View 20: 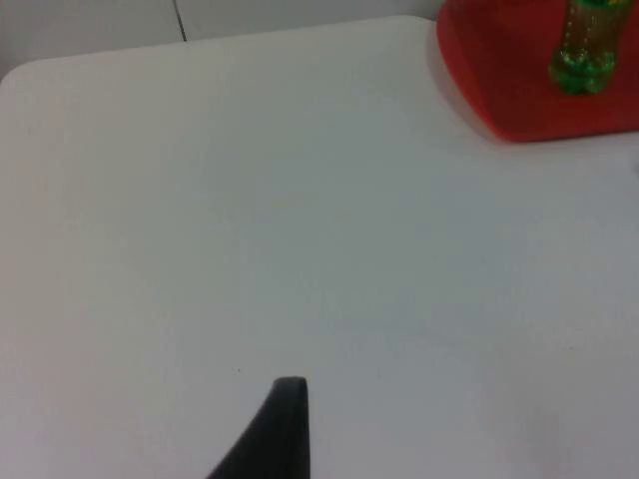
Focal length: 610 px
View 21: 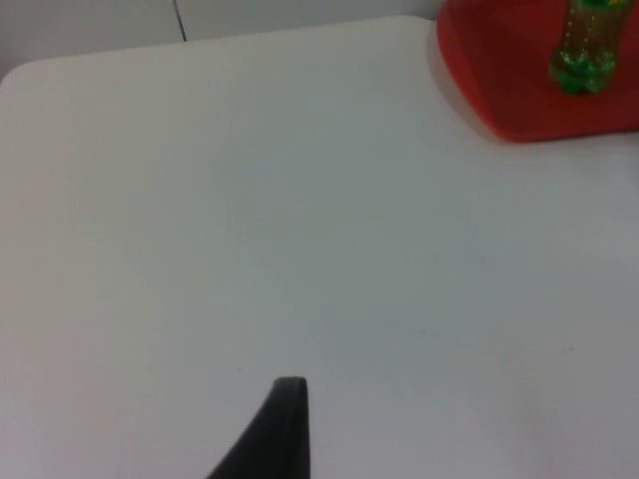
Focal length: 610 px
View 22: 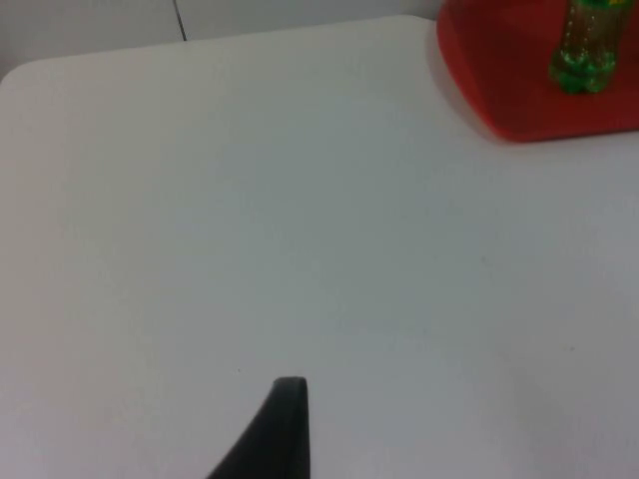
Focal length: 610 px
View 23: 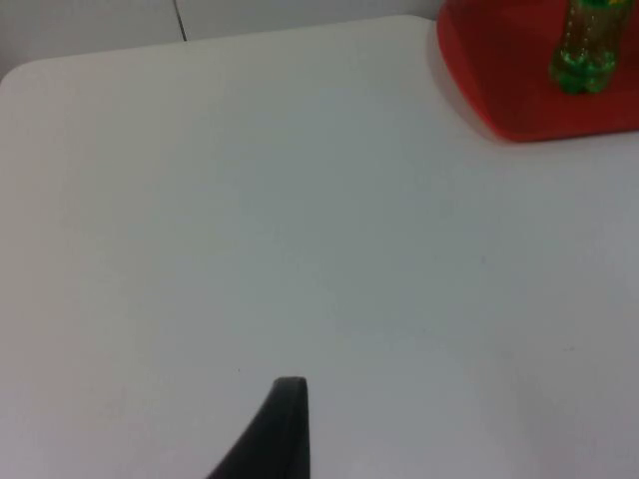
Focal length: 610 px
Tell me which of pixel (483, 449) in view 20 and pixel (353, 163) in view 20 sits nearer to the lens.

Pixel (483, 449) in view 20

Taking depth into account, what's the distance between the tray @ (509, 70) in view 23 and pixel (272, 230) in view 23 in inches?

12.6 in

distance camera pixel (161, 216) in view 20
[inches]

21.8 in

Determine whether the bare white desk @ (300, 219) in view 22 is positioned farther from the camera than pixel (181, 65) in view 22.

No

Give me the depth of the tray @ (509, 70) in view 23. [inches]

25.7 in

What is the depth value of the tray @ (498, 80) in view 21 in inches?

25.3 in

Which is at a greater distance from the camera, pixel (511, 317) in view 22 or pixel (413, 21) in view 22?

Pixel (413, 21) in view 22

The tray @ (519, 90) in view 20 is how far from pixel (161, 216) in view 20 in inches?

14.9 in

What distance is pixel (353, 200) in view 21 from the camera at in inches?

21.7 in

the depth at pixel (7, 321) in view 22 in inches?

19.2 in

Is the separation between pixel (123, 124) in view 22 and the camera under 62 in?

Yes

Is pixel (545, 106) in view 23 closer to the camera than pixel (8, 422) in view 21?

No

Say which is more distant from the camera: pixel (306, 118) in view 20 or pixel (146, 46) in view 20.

Pixel (146, 46) in view 20

